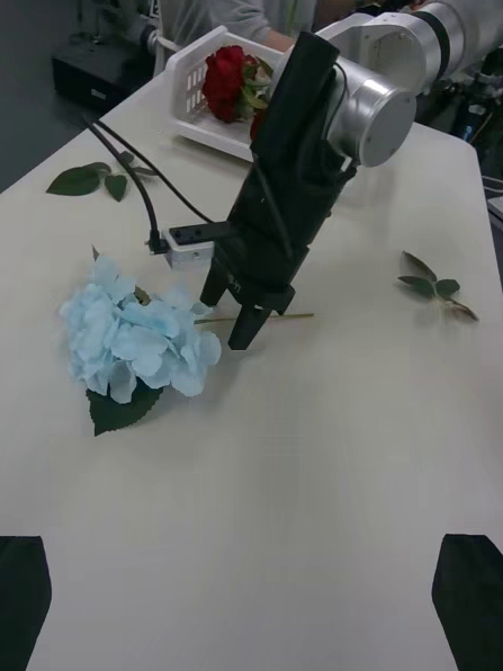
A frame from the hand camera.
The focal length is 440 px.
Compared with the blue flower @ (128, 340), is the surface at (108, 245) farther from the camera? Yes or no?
Yes.
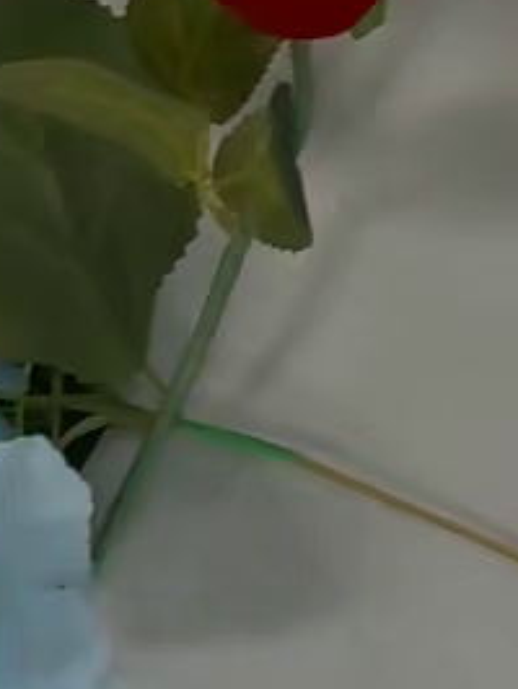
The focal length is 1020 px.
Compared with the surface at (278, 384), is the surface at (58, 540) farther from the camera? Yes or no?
No.
